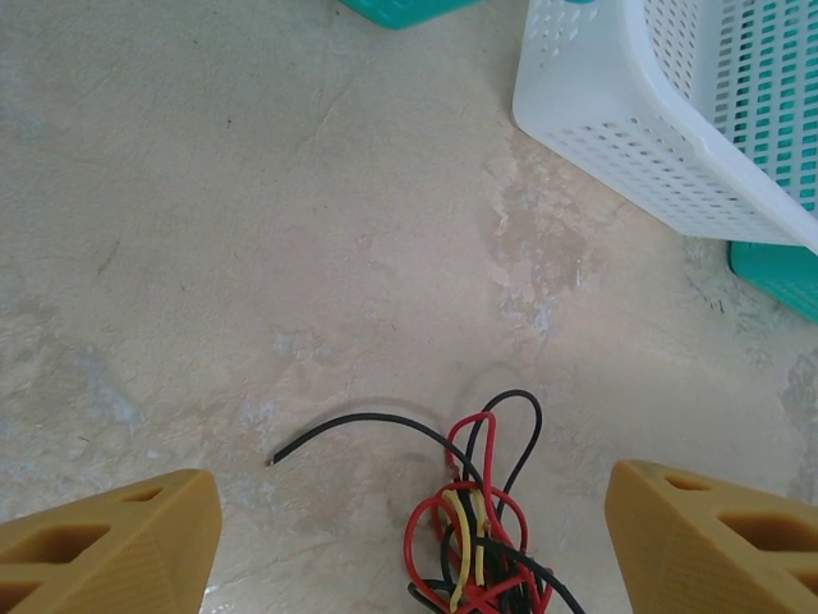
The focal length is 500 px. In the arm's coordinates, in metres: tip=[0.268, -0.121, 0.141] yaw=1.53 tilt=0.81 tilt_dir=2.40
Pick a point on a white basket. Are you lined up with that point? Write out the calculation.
White basket: at (643, 90)
Going straight down, the gripper lands at: (229, 423)
Offset right in the image ≈ 0.121 m
Offset up in the image ≈ 0.129 m
Image right, in the arm's axes = (cos(yaw), sin(yaw)) = (cos(1.53), sin(1.53)) = (0.041, 0.999)
Image up, in the arm's axes = (-sin(yaw), cos(yaw)) = (-0.999, 0.041)
Move = offset right × image right + offset up × image up = 0.121 × (0.041, 0.999) + 0.129 × (-0.999, 0.041) = (-0.124, 0.126) m
Target = tip + move = (0.268, -0.121) + (-0.124, 0.126) = (0.144, 0.005) m
Distance to move = √((-0.124)² + 0.126²) = 0.177 m
Lined up (within 0.02 m)? 0.177 ≥ 0.02, so no
